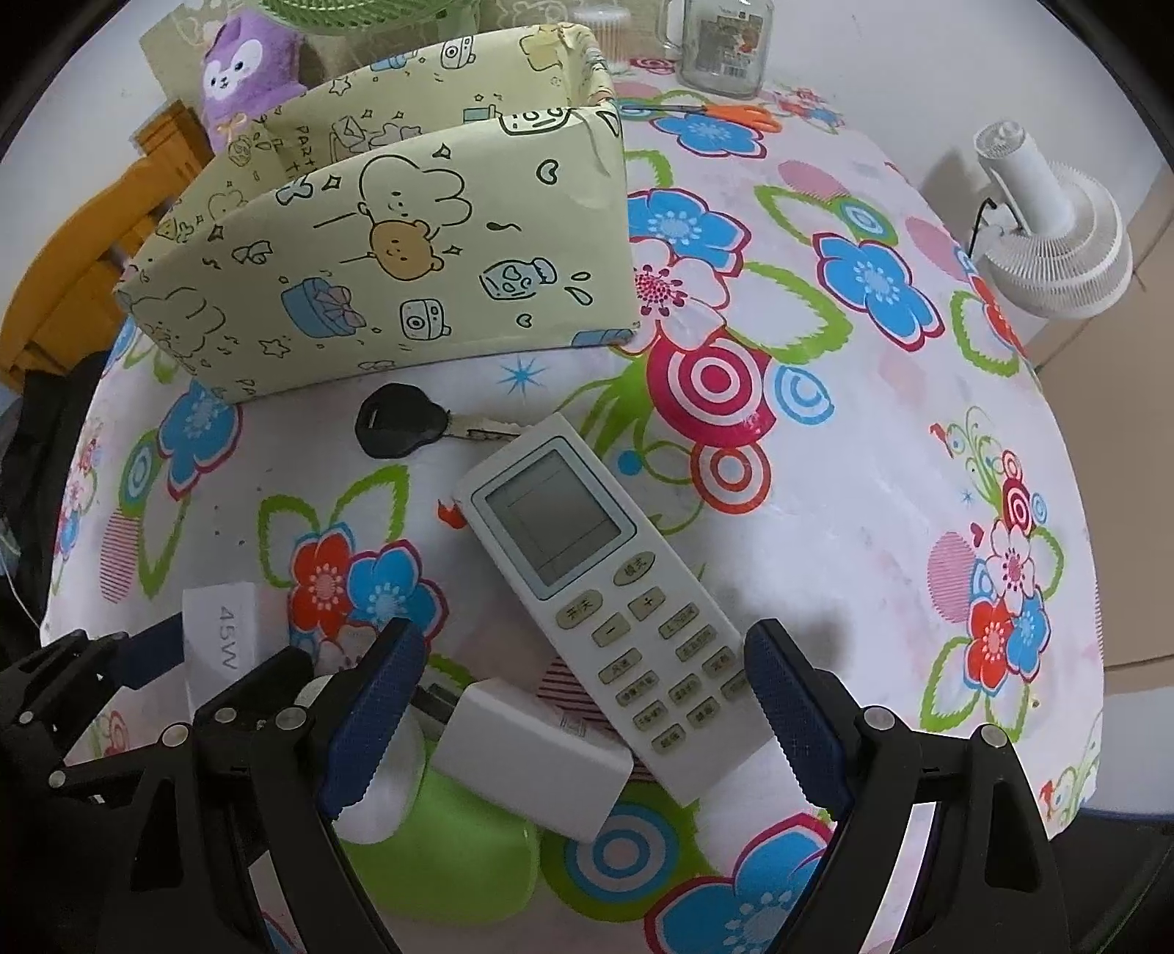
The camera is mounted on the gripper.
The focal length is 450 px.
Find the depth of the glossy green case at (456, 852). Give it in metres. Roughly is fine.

0.11

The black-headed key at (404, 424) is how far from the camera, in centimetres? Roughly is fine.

16

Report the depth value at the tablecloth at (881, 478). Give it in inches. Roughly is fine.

6

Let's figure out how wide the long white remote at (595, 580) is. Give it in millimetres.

43

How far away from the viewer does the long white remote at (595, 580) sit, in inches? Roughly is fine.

5

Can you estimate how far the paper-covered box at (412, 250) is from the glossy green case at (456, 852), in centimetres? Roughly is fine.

18

